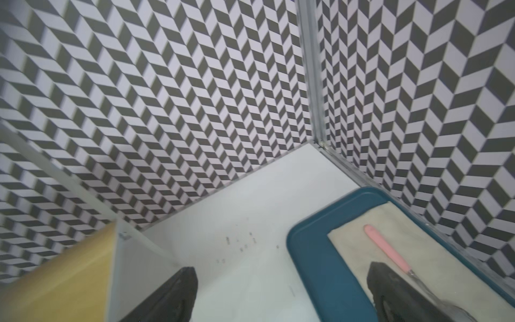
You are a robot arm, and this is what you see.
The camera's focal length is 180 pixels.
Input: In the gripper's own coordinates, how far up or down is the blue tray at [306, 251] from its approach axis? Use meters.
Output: 0.19 meters down
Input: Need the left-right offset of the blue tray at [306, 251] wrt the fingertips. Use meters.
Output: 0.07 meters to the right
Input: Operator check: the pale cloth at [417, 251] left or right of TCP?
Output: Right
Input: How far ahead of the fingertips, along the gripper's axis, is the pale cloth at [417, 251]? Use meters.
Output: About 0.13 meters
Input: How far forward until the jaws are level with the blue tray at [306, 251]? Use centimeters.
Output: About 17 centimeters
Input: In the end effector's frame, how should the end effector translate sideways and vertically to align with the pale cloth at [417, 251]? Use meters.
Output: 0.23 meters to the right, 0.14 meters down
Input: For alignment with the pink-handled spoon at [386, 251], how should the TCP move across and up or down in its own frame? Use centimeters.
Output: 19 centimeters to the right, 15 centimeters down
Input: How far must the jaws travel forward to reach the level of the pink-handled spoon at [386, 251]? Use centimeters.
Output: About 14 centimeters
